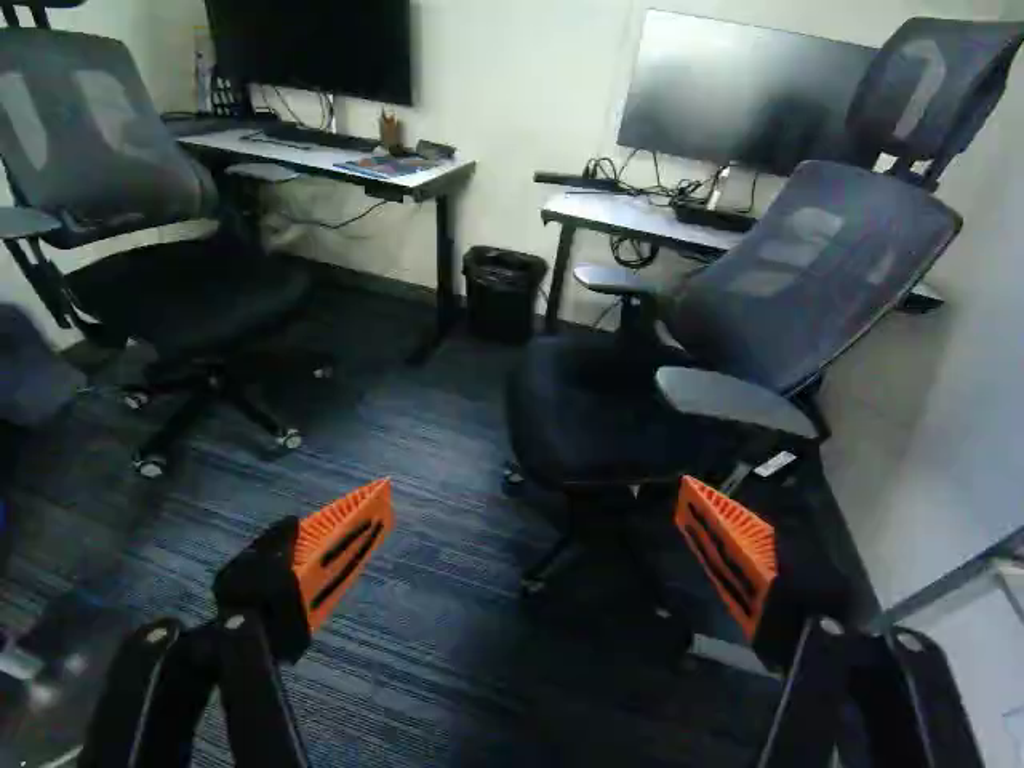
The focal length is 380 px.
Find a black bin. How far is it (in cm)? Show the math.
Location: (503, 279)
Edge pixels: (491, 340), (508, 250)
Size in pixels = sqrt((508 - 491)**2 + (340 - 250)**2) = 92 px
True size ~ 42.0 cm
Depth = focal length * true size / size in pixels = 380 * 42.0 / 92 = 173.5 cm
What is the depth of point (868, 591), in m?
1.092
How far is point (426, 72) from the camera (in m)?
1.470
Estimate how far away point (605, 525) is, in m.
1.188
